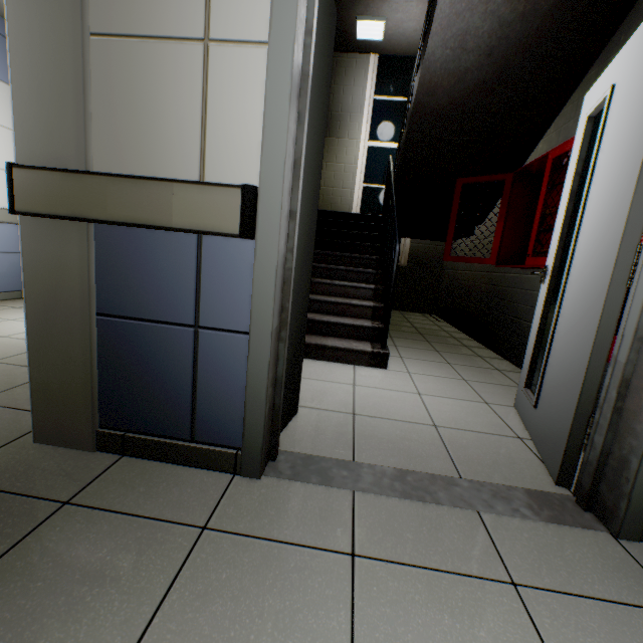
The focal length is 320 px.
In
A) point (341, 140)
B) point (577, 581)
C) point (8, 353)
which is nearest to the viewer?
point (577, 581)

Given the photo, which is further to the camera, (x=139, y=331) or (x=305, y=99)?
(x=139, y=331)

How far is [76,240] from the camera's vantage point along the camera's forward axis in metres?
1.24

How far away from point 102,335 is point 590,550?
203 centimetres

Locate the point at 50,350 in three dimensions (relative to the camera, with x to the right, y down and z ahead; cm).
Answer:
(-112, 12, 133)

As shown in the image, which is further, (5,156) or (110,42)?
(5,156)

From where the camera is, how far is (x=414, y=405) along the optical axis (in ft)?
7.37

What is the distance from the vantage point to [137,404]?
1.37 meters

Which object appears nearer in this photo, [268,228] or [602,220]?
[268,228]

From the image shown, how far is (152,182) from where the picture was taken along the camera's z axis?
115 cm

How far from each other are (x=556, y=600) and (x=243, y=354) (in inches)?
50.0

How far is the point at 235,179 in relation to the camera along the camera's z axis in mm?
1165

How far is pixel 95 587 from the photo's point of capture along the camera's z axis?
0.86m

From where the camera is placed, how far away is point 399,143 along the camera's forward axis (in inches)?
202

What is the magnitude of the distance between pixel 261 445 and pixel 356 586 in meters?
0.57

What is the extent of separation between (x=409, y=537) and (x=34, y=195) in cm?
185

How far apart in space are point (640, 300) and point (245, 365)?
4.98ft

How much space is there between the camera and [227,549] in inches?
39.8

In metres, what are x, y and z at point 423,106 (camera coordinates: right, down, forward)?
(1.10, -2.32, 3.48)

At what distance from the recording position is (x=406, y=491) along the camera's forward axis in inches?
53.1

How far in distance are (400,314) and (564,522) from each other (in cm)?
551

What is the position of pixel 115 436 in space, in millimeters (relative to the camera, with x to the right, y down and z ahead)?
(-890, 496, 1386)

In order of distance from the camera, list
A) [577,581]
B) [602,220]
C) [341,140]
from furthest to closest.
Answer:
[341,140] → [602,220] → [577,581]
